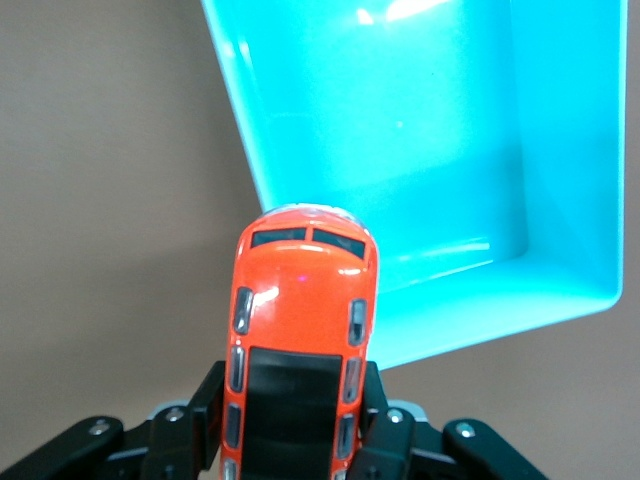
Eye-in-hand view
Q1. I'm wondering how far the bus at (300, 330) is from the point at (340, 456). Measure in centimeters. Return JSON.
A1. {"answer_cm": 4.1}

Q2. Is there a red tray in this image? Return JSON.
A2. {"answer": false}

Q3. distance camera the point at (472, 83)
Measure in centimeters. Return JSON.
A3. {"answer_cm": 32.8}

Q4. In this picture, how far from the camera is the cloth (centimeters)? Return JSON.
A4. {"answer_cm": null}

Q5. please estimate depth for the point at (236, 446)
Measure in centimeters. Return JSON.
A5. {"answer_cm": 11.6}

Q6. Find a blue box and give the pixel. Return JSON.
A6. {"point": [565, 150]}

